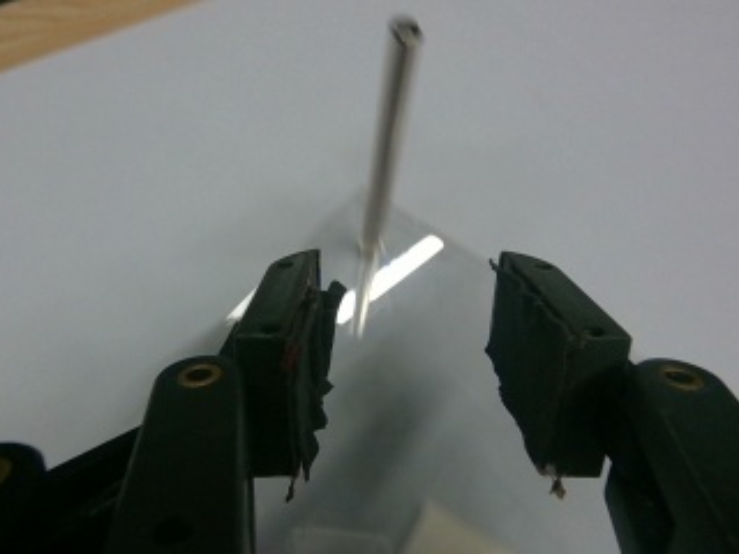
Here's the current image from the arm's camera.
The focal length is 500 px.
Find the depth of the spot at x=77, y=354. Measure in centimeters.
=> ~13 centimeters
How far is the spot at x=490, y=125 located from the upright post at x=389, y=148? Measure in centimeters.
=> ~4 centimeters
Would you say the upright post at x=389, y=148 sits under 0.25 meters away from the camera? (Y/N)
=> Y
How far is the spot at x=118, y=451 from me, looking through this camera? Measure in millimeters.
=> ~65 millimeters
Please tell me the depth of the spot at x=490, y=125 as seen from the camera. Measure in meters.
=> ~0.19 meters
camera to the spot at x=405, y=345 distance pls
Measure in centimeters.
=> ~14 centimeters
